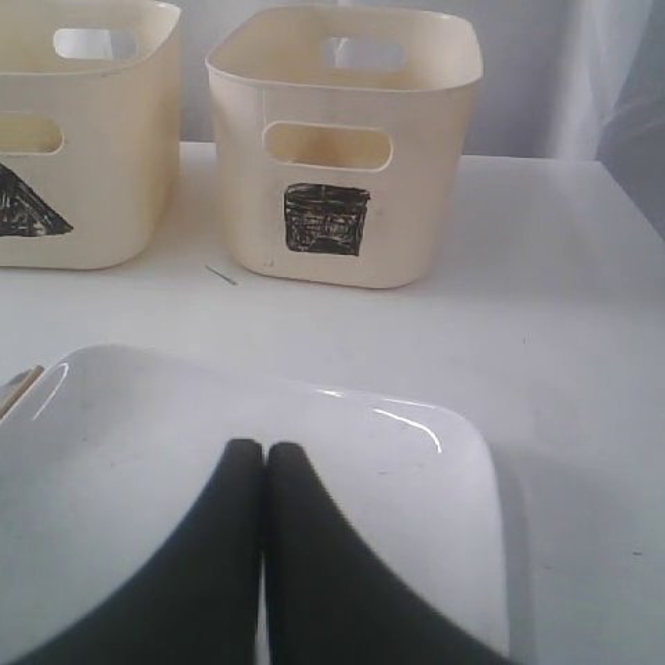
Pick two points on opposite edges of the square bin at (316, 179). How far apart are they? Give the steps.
Real size ≈ 16.9 cm
Opposite edges: (216, 142), (460, 150)
Apparent size = sqrt((460 - 216)^2 + (150 - 142)^2) = 244 px
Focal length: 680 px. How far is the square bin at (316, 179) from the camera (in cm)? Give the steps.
Depth = focal length * real size / apparent size = 680 * 16.9 / 244 = 47.1 cm
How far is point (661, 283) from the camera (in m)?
0.54
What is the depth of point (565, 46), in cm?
71.4
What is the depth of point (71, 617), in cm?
30.1
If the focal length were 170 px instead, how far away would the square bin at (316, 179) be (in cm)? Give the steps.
Depth = focal length * real size / apparent size = 170 * 16.9 / 244 = 11.8 cm
